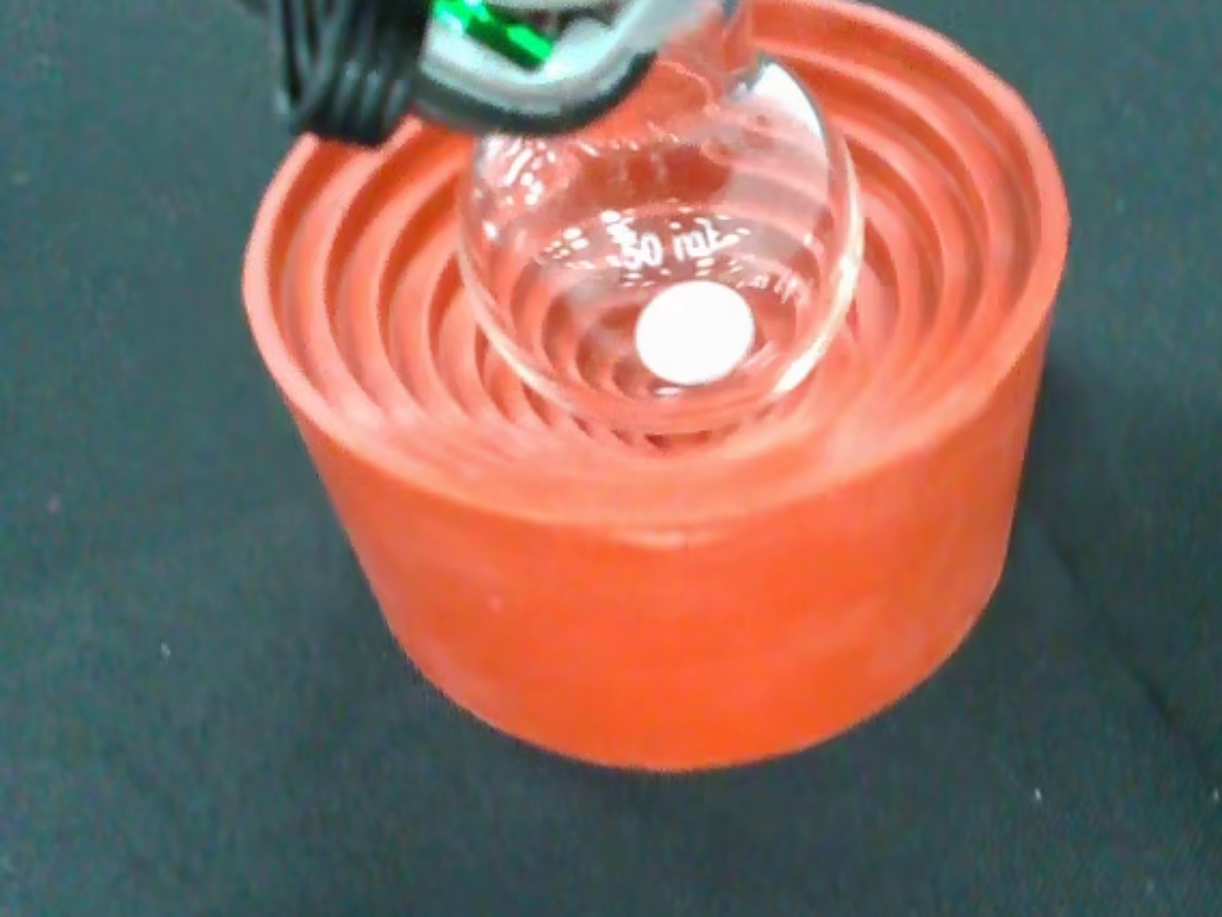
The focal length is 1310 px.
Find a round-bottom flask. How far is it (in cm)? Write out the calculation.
Position in the image: (661, 255)
Edge pixels: (497, 352), (839, 140)
Size in pixels = √((839 − 497)² + (352 − 140)²) = 402 px
Actual size ≈ 4.6 cm
Depth = focal length × actual size / size in pixels = 1310 × 4.6 / 402 = 15.0 cm
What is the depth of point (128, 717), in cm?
17.3
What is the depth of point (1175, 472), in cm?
18.9
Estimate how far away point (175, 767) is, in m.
0.168
